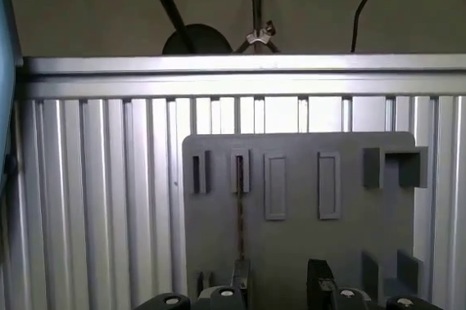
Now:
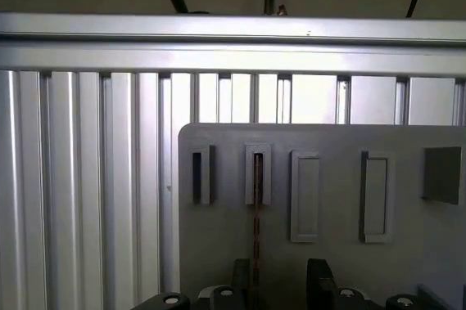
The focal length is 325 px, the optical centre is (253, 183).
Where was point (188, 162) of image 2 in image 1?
[190, 163]
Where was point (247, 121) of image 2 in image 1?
[232, 132]
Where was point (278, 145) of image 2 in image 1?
[254, 149]
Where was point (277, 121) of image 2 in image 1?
[254, 131]
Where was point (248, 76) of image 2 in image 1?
[232, 98]
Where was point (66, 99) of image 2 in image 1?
[98, 119]
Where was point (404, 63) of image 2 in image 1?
[346, 86]
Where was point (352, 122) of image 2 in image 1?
[310, 130]
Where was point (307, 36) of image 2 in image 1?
[273, 68]
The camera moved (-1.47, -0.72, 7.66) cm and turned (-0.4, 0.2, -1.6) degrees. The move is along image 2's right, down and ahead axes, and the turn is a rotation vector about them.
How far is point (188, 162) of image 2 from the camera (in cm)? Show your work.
Same point in image 1: (190, 163)
Lens distortion: small
With the camera's turn undone = (190, 163) rotated by (0.4, -0.2, 1.6) degrees = (189, 159)
Disparity in y = 159 - 162 = -3 px, too small to triangulate
Depth ~ 20.0 cm
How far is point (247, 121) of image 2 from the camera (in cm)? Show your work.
Same point in image 1: (232, 132)
Lens distortion: small
With the camera's turn undone = (232, 132) rotated by (0.4, -0.2, 1.6) degrees = (232, 129)
Disparity in x = 232 - 247 = -15 px
Pixels from centre = 232 - 253 = -21 px
Depth = (focal length * move right - pixels from centre * move ahead) / disparity = (325 * (-1.47) - (-21) * 7.66) / (-15) = (-477.75 - (-160.86)) / (-15) = -316.89 / (-15) = 21.1 cm
